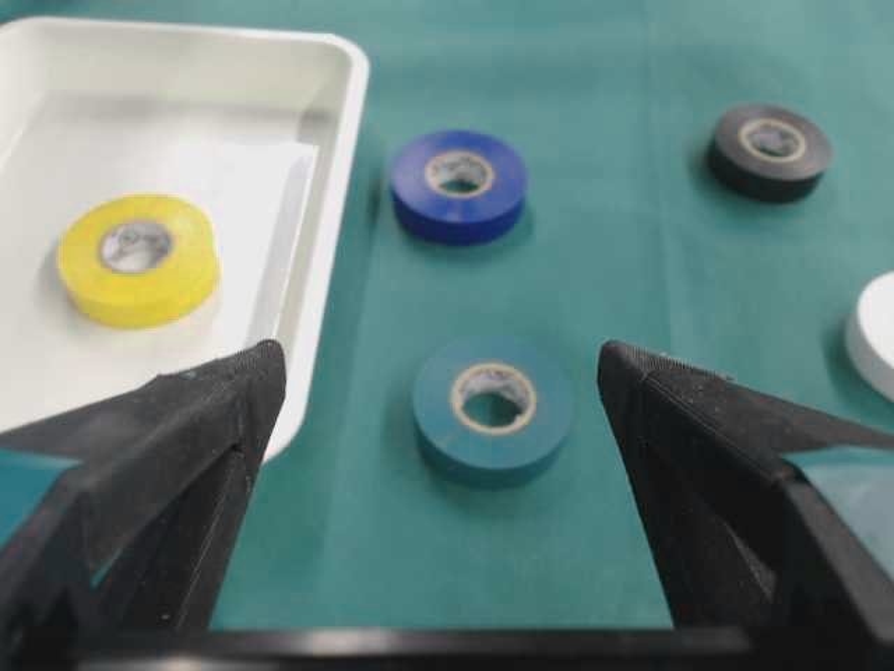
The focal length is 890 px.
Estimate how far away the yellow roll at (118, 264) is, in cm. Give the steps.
Real size ≈ 7.2 cm
Edges: (60, 275), (213, 248)
Size in the image = sqrt((213 - 60)^2 + (275 - 248)^2) = 155 px
Depth = focal length * real size / size in the image = 890 * 7.2 / 155 = 41.3 cm
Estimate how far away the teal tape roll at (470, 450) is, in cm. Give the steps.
Real size ≈ 6.9 cm
Edges: (414, 411), (572, 411)
Size in the image = 572 - 414 = 158 px
Depth = focal length * real size / size in the image = 890 * 6.9 / 158 = 38.9 cm
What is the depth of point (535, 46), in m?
0.595
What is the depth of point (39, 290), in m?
0.443
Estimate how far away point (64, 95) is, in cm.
54.0
